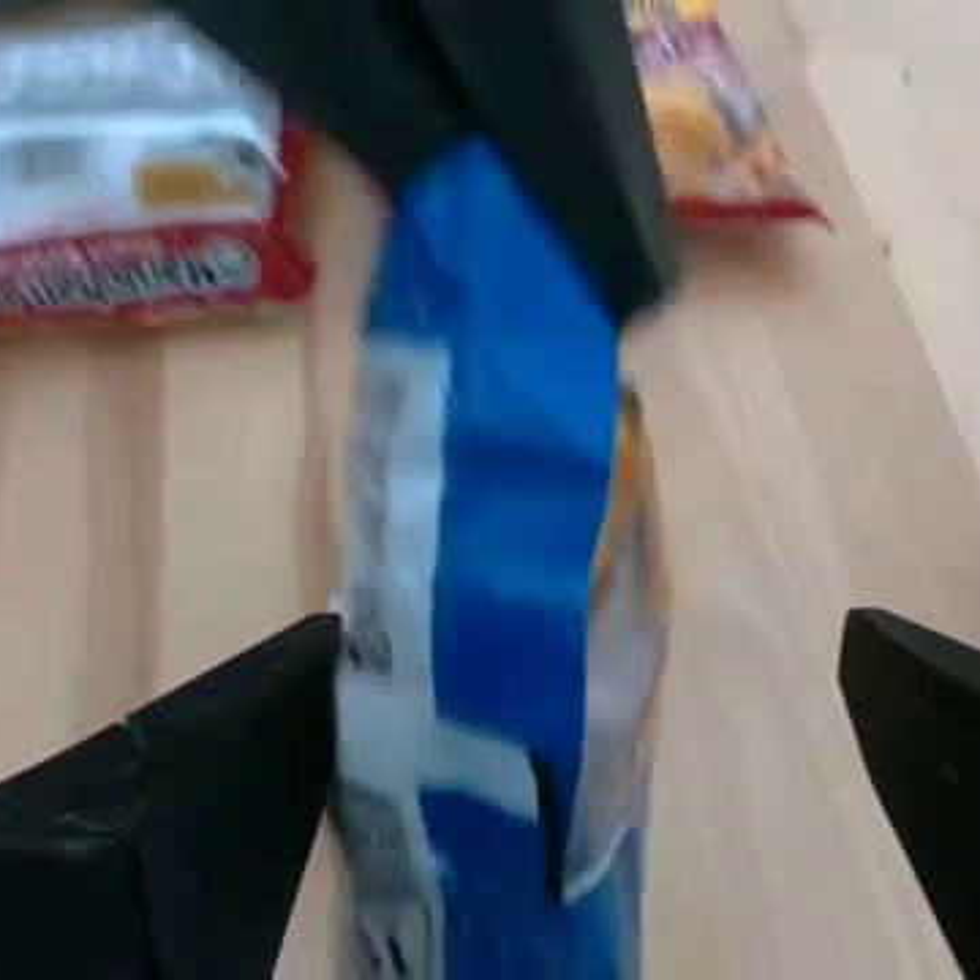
Taken left-right from the claw, the packet seen at x=504, y=567 is located 1 centimetre to the left.
In the eye-in-hand camera, the up/down gap between the gripper's aim and the packet seen at x=504, y=567 is 3 centimetres up.
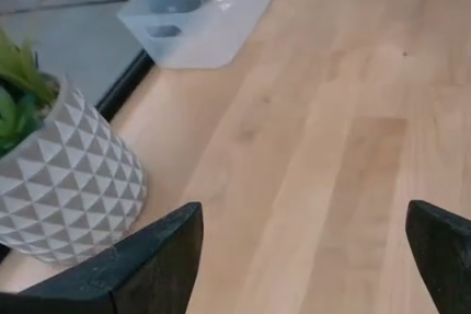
Taken left-right from the claw, the white patterned pot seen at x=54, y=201 is located 17 centimetres to the left.
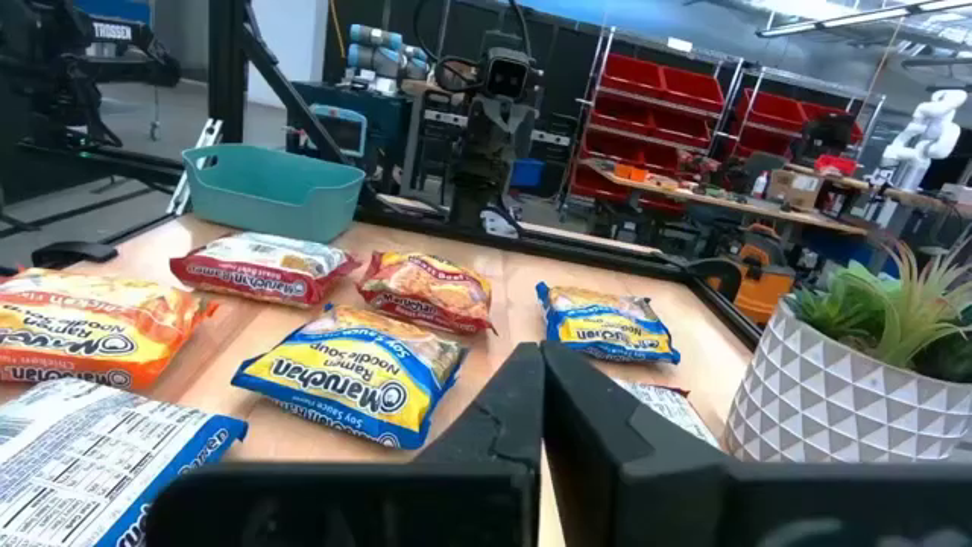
Taken left-right from the claw, the yellow-and-blue noodle packet seen at x=359, y=371 is located 10 centimetres to the left.
